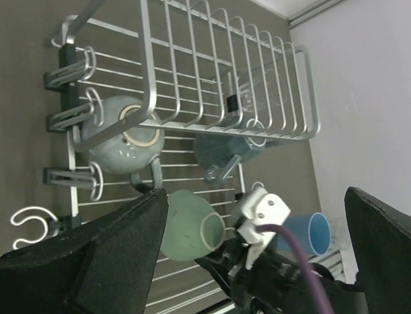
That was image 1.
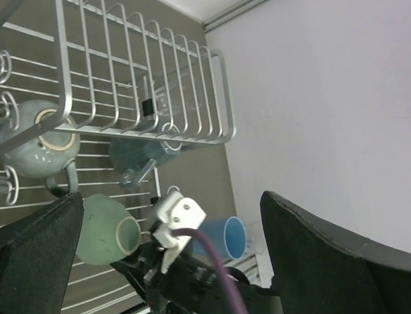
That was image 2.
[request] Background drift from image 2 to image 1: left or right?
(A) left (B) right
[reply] (B) right
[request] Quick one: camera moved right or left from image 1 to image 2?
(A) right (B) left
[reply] (A) right
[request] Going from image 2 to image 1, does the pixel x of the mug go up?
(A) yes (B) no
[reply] (A) yes
